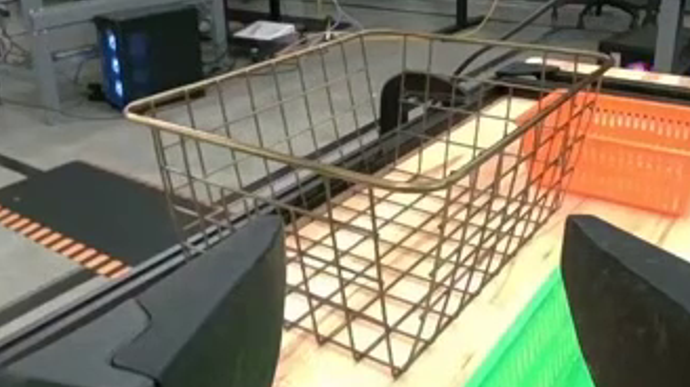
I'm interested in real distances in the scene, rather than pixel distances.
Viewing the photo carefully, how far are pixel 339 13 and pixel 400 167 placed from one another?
3.90m

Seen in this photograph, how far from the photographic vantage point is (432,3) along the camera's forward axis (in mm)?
4488

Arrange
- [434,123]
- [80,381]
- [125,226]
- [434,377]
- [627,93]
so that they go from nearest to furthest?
[80,381]
[434,377]
[434,123]
[627,93]
[125,226]

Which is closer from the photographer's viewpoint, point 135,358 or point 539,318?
point 135,358

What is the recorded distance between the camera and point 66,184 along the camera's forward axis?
2584 mm

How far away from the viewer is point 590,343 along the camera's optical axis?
0.10 meters

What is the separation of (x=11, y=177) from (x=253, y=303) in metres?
2.87

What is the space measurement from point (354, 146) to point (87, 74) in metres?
3.37

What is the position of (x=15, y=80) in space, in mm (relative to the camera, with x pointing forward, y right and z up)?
(3879, -1869, 645)

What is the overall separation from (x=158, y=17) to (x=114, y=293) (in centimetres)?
309.0

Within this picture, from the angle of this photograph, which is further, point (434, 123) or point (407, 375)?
point (434, 123)

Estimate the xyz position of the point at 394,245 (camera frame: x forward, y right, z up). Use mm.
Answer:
(471, 34, -34)

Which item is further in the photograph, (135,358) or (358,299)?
(358,299)

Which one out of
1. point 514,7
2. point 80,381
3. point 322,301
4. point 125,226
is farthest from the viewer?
point 514,7

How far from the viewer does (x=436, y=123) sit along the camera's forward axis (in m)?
0.70

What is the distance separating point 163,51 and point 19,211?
1.23m

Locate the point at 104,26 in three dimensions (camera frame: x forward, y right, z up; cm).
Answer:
(320.8, -114.2, 79.7)

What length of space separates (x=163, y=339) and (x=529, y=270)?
418 mm

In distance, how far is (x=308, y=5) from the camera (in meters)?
4.61

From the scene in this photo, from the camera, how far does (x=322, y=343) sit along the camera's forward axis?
0.40 meters

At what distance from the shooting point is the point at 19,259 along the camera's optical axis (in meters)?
2.09

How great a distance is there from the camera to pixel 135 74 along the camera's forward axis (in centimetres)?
328.1

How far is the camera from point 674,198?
51.2 cm
